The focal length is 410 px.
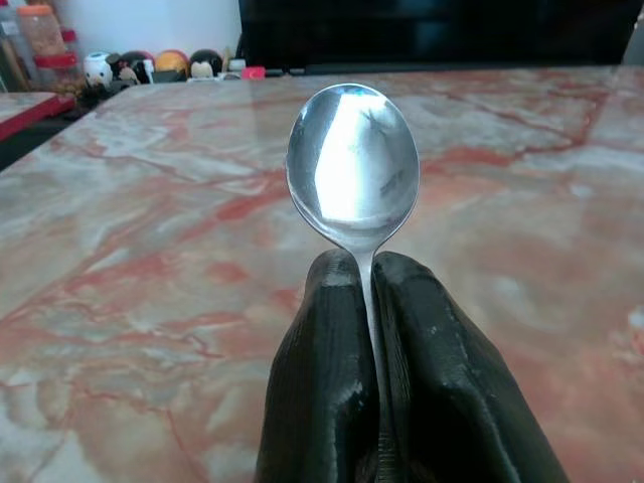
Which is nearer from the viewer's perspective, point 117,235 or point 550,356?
point 550,356

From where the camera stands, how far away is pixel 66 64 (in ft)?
3.458

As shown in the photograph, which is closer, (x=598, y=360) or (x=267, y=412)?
(x=267, y=412)

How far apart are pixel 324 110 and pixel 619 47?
51.66 inches

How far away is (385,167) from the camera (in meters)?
0.117

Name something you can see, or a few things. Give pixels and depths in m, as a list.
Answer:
- steel spoon (352, 166): 0.116 m

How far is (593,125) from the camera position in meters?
0.419

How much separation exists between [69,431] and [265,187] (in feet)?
0.684

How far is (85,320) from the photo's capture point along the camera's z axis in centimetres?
20.7

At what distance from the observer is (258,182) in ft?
1.087

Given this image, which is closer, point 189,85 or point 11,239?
point 11,239

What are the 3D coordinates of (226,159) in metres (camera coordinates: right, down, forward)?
(-0.088, -0.075, 0.374)

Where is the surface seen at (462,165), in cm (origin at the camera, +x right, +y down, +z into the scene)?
(11.9, -6.3, 34.3)

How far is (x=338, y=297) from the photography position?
0.072 metres

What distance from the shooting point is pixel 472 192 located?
30.2cm

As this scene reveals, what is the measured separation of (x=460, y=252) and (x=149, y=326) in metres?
0.176

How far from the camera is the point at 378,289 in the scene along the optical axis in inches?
3.42

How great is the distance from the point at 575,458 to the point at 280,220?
0.201m
